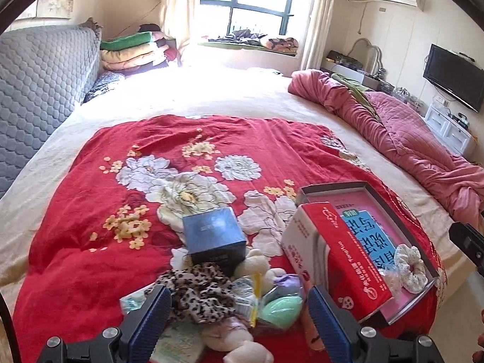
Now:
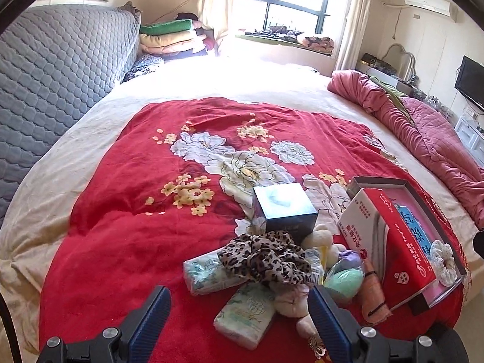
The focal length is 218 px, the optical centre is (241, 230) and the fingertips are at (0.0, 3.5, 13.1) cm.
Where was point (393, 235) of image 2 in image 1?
[335, 256]
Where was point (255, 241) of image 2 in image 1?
[178, 278]
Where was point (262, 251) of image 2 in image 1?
[181, 289]
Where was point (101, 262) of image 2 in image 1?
[55, 300]
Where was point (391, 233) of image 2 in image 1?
[332, 254]
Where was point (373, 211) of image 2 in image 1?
[311, 230]
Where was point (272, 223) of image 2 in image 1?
[195, 256]
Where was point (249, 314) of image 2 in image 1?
[177, 349]
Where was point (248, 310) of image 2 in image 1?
[176, 345]
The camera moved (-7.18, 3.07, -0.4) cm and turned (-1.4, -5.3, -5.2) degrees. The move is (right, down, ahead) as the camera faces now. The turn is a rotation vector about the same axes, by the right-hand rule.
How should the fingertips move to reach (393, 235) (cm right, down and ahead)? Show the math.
In image 1: (335, 256)
Lens distortion: too large to triangulate
Estimated depth ≈ 24.1 cm
Right of the camera ≈ 20.6 cm
Down from the camera ≈ 0.7 cm
Offset = (right, down, depth) - fingertips = (20.6, 0.7, 24.1) - (0.0, 3.5, 13.1) = (20.6, -2.8, 11.0) cm
Between the fingers? no
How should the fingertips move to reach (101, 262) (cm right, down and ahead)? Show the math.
In image 1: (55, 300)
Lens distortion: too large to triangulate
Estimated depth ≈ 24.8 cm
Right of the camera ≈ -18.9 cm
Down from the camera ≈ 4.4 cm
Offset = (right, down, depth) - fingertips = (-18.9, 4.4, 24.8) - (0.0, 3.5, 13.1) = (-18.9, 0.9, 11.7) cm
Between the fingers? no
